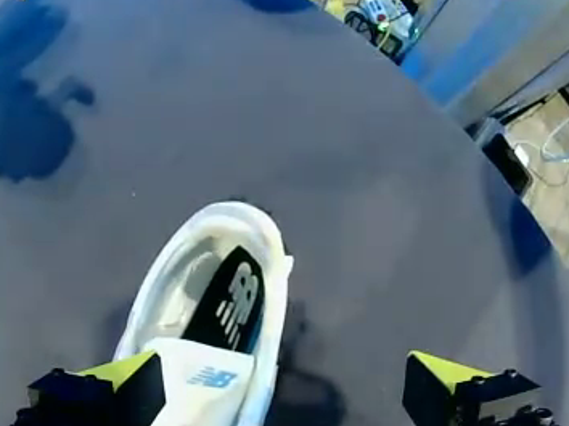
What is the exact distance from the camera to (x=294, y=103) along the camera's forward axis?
32.9cm

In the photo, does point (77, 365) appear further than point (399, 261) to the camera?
No

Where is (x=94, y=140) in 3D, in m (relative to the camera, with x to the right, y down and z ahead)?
(-0.185, -0.072, 0.289)

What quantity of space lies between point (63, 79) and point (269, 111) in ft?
0.778

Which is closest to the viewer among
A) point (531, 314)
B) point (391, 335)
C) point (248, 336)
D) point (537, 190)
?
point (248, 336)

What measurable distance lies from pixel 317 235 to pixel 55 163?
0.868ft

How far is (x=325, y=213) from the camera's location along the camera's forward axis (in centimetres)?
30.6

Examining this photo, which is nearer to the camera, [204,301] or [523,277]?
[204,301]

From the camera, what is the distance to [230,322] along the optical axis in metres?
0.227

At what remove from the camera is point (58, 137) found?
11.16 inches

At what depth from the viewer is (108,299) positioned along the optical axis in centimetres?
25.7

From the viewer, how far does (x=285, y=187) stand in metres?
0.306

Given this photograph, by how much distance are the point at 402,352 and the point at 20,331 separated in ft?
1.193

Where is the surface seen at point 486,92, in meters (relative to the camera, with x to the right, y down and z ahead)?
(0.416, -0.255, 0.584)

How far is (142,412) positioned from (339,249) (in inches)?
9.36

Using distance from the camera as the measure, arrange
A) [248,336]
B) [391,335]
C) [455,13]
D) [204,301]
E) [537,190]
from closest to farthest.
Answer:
[248,336], [204,301], [391,335], [455,13], [537,190]

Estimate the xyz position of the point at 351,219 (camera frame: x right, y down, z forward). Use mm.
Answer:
(61, 6, 308)

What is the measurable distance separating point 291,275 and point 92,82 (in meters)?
0.287

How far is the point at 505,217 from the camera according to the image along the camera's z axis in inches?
13.39

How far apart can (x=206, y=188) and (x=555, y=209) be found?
1.772 m

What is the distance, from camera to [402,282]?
0.302 meters

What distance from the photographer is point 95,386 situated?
0.220 feet

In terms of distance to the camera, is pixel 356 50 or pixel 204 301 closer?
pixel 204 301
